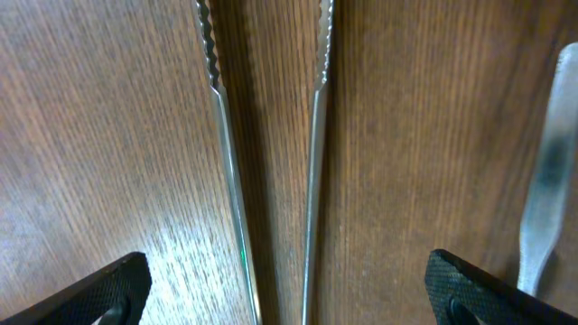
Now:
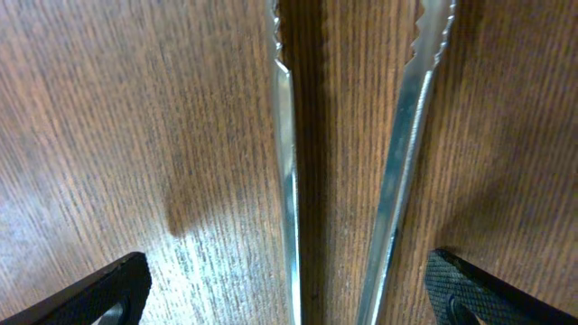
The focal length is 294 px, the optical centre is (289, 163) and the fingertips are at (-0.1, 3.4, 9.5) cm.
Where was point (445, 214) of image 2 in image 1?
[359, 195]
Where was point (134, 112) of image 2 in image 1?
[111, 125]
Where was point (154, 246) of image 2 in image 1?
[134, 232]
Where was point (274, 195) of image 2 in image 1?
[224, 188]
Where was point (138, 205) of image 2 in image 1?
[119, 199]
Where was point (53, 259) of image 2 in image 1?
[49, 249]
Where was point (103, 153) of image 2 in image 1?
[88, 158]
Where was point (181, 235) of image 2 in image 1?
[155, 221]
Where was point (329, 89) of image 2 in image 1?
[259, 104]
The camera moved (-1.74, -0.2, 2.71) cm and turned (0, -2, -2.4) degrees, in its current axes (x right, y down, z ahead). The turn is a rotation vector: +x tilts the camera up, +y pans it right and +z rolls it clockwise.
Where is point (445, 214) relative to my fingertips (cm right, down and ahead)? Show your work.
In image 1: (359, 195)
Lens distortion: small
Without the rotation = (359, 195) rotated by (0, 2, 2.4) degrees = (369, 198)
Shift in x = 369 - 445 = -76 px
Pixels from centre = 369 - 289 = 80 px
Depth = (focal length · move right - pixels from centre · move ahead) / shift = (294 · (-1.74) - 80 · 2.71) / (-76) = (-511.56 - 216.8) / (-76) = -728.36 / (-76) = 9.6 cm
Right of the camera = (x - centre x) · depth / focal length = (445 - 289) · 9.6 / 294 = 5.1 cm
Down from the camera = (y - centre y) · depth / focal length = (214 - 163) · 9.6 / 294 = 1.7 cm
From the fingertips = (right, down, depth) - fingertips = (5.1, 1.7, 9.6) - (-0.1, 3.4, 9.5) = (5.2, -1.7, 0.1) cm
Would closing now pinch that exact spot? no
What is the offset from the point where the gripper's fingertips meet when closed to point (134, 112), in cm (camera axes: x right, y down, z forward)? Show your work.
In image 1: (111, 125)
Lens distortion: small
Without the rotation = (111, 125) rotated by (0, 2, 2.4) degrees = (126, 119)
Shift in x = 126 - 134 = -8 px, too small to triangulate
Depth by eye ≈ 8.9 cm
Right of the camera = (x - centre x) · depth / focal length = (134 - 289) · 8.9 / 294 = -4.7 cm
Down from the camera = (y - centre y) · depth / focal length = (112 - 163) · 8.9 / 294 = -1.5 cm
From the fingertips = (right, down, depth) - fingertips = (-4.7, -1.5, 8.9) - (-0.1, 3.4, 9.5) = (-4.6, -4.9, -0.6) cm
Would closing now pinch that exact spot? no
